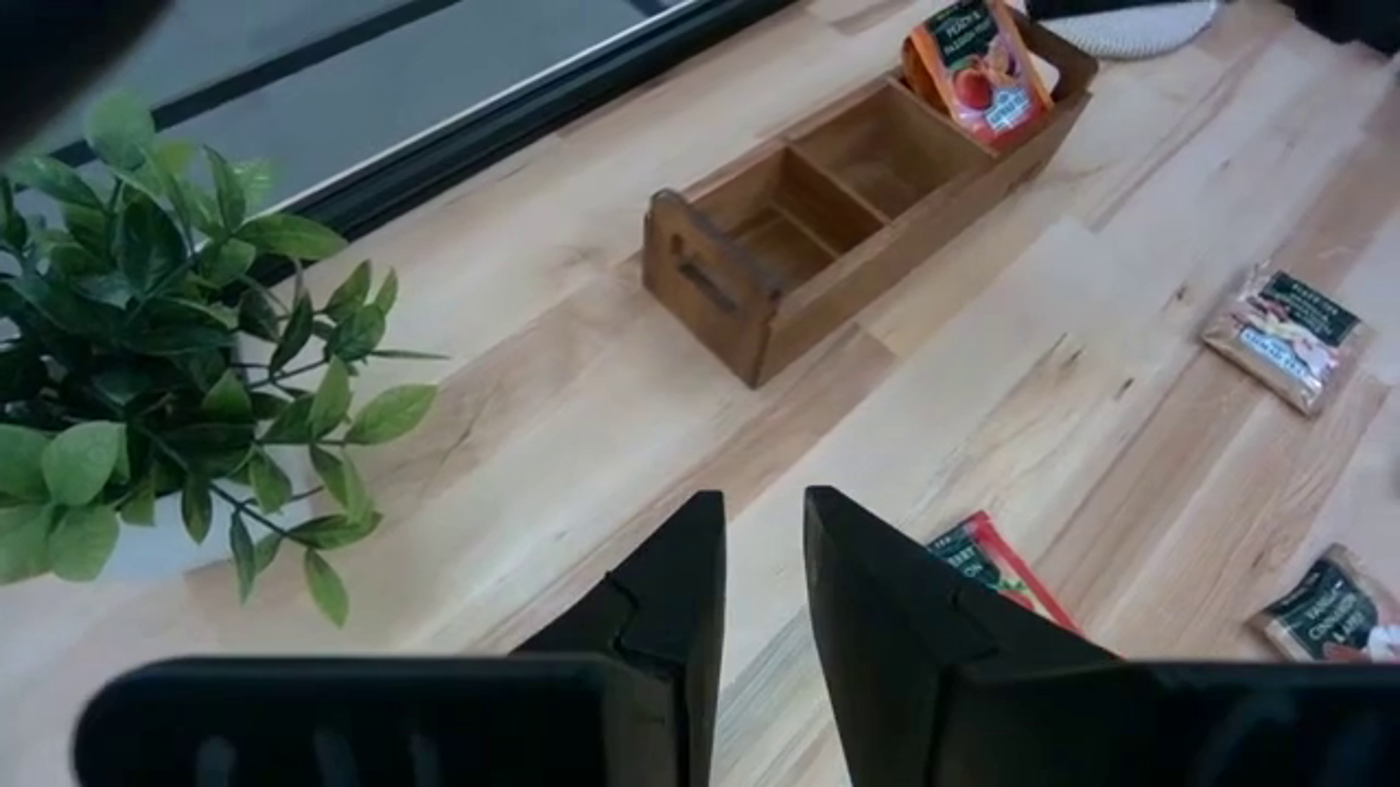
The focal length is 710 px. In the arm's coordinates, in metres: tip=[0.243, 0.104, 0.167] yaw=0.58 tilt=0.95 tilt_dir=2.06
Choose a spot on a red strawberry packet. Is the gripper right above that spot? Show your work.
Red strawberry packet: at (970, 547)
Spot straight below the gripper: (673, 723)
Offset right in the picture ≈ 0.119 m
Offset up in the picture ≈ 0.067 m
Picture right, in the arm's axes = (cos(yaw), sin(yaw)) = (cos(0.58), sin(0.58)) = (0.836, 0.548)
Picture up, in the arm's axes = (-sin(yaw), cos(yaw)) = (-0.548, 0.836)
Move = offset right × picture right + offset up × picture up = 0.119 × (0.836, 0.548) + 0.067 × (-0.548, 0.836) = (0.063, 0.121) m
Goal = tip + move = (0.243, 0.104) + (0.063, 0.121) = (0.306, 0.225) m
Distance to move = √(0.063² + 0.121²) = 0.136 m
Lined up (within 0.02 m)? 0.136 ≥ 0.02, so no
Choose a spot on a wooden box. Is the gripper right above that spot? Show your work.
Wooden box: at (803, 228)
Spot straight below the gripper: (673, 723)
Offset right in the picture ≈ 0.057 m
Offset up in the picture ≈ 0.226 m
Picture right, in the arm's axes = (cos(yaw), sin(yaw)) = (cos(0.58), sin(0.58)) = (0.836, 0.548)
Picture up, in the arm's axes = (-sin(yaw), cos(yaw)) = (-0.548, 0.836)
Move = offset right × picture right + offset up × picture up = 0.057 × (0.836, 0.548) + 0.226 × (-0.548, 0.836) = (-0.076, 0.220) m
Goal = tip + move = (0.243, 0.104) + (-0.076, 0.220) = (0.167, 0.324) m
Distance to move = √((-0.076)² + 0.220²) = 0.233 m
Lined up (within 0.02 m)? 0.233 ≥ 0.02, so no
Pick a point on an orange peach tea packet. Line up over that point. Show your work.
Orange peach tea packet: at (970, 73)
Spot straight below the gripper: (673, 723)
Offset right in the picture ≈ 0.134 m
Offset up in the picture ≈ 0.291 m
Picture right, in the arm's axes = (cos(yaw), sin(yaw)) = (cos(0.58), sin(0.58)) = (0.836, 0.548)
Picture up, in the arm's axes = (-sin(yaw), cos(yaw)) = (-0.548, 0.836)
Move = offset right × picture right + offset up × picture up = 0.134 × (0.836, 0.548) + 0.291 × (-0.548, 0.836) = (-0.047, 0.317) m
Goal = tip + move = (0.243, 0.104) + (-0.047, 0.317) = (0.196, 0.421) m
Distance to move = √((-0.047)² + 0.317²) = 0.320 m
Lined up to begin with (within 0.02 m)? 0.320 ≥ 0.02, so no
